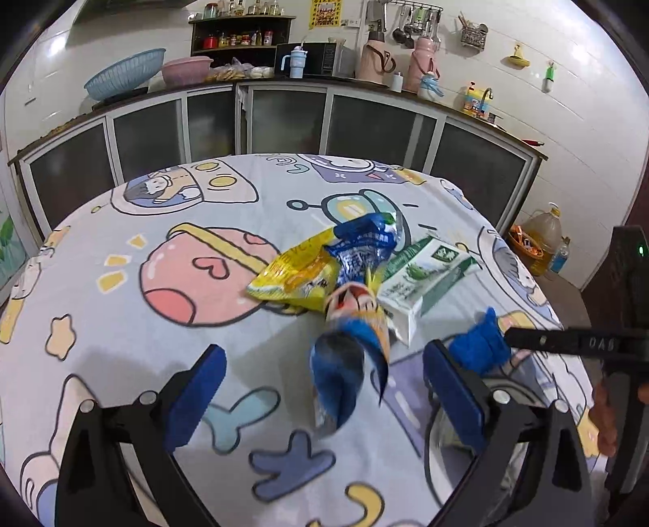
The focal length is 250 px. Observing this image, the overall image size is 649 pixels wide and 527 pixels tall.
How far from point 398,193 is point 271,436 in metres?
0.416

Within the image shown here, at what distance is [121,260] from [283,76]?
5.130 feet

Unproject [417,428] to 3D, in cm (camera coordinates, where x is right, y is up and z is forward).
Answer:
(6.8, -11.1, 14.8)

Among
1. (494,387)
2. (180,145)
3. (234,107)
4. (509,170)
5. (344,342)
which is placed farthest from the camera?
(234,107)

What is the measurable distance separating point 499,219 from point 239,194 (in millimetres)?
1222

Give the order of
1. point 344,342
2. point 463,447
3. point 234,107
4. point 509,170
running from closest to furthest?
point 344,342, point 463,447, point 509,170, point 234,107

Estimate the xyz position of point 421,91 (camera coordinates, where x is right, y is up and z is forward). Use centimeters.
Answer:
(51.6, 97.9, 98.3)

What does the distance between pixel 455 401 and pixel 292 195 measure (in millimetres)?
340

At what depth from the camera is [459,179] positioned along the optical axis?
3.343 feet

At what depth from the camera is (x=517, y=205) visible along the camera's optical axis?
2.933 ft

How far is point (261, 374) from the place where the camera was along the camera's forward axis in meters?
0.166

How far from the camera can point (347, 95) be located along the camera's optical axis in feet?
3.267

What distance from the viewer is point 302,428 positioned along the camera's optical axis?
0.142 meters

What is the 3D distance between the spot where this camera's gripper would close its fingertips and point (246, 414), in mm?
79

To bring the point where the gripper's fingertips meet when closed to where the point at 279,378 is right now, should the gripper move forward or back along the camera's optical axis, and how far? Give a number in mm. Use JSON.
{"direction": "forward", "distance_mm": 36}

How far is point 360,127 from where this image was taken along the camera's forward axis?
1087 millimetres

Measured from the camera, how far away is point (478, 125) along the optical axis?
797 millimetres

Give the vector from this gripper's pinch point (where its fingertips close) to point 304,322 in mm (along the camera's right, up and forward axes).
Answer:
(-16, -3, 73)

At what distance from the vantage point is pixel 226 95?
1214 millimetres

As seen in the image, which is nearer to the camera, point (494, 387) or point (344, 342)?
point (344, 342)

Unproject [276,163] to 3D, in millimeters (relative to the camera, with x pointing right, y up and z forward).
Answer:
(-94, 217, 442)

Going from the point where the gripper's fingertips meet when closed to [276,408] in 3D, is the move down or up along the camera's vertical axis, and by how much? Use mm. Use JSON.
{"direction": "down", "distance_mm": 55}

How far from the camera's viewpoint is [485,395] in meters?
0.066

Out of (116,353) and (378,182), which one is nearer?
(116,353)

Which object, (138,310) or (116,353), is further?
(138,310)

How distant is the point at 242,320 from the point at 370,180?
0.360m

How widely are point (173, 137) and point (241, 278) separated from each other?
54.33 inches
